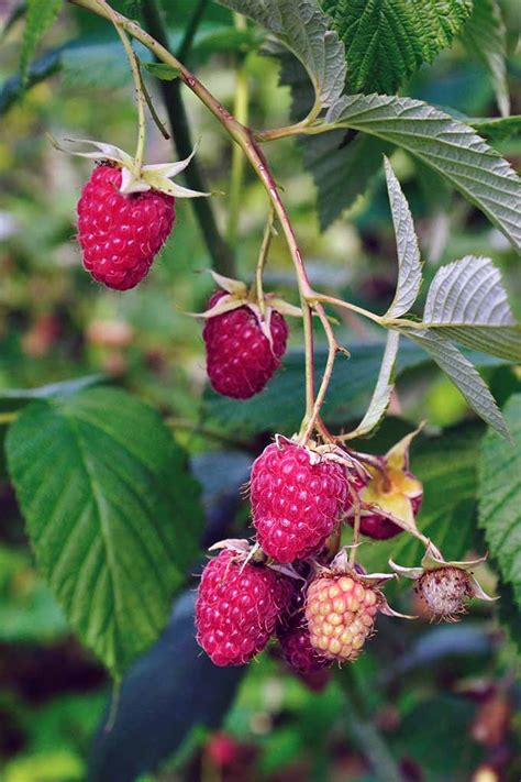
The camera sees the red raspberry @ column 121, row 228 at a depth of 29.4 cm.
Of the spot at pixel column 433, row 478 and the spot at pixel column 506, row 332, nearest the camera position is the spot at pixel column 506, row 332.
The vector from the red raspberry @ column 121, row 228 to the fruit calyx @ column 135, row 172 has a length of 1.1 cm.
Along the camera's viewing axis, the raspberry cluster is 29.4 cm out.
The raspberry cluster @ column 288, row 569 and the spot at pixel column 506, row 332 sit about 6.2 cm from each other.
